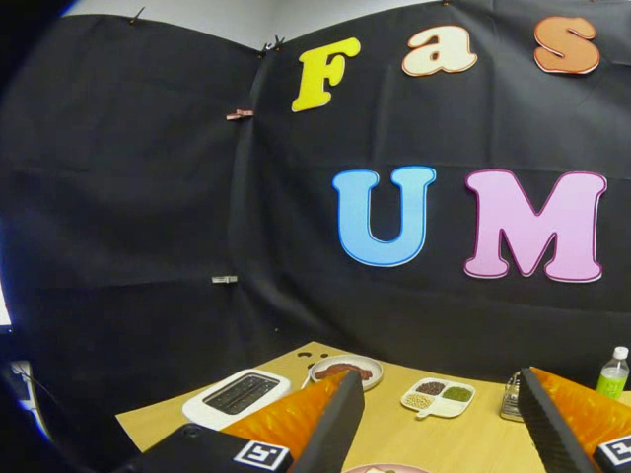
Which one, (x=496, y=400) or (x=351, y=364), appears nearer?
(x=496, y=400)

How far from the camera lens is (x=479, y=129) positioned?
2.260ft

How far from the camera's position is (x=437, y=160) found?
770mm

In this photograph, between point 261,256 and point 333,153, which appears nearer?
point 333,153

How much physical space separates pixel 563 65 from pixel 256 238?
1180 mm

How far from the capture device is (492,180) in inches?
26.54

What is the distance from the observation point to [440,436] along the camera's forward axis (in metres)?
0.486

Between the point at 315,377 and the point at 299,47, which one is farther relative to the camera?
the point at 299,47

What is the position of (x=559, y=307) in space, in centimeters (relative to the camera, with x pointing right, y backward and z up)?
(55.0, -57.4, -19.8)

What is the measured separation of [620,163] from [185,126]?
1368mm

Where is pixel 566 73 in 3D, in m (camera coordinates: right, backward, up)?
(0.559, -0.522, 0.492)

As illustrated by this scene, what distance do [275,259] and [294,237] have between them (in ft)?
0.464

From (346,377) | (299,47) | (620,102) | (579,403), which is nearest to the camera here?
(579,403)

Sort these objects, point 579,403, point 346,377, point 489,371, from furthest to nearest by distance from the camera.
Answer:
point 489,371 → point 346,377 → point 579,403

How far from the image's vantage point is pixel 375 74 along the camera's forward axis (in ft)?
2.931

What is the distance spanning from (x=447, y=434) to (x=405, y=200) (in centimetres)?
66.0

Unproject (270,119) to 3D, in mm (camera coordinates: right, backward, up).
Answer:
(-212, -1206, 512)

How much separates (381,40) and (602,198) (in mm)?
881

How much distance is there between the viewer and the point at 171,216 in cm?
109.0

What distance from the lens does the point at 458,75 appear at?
2.348 ft

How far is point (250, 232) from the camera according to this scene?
1.234m

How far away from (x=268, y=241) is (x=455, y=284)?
71.2 cm

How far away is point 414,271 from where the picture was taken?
0.827 meters
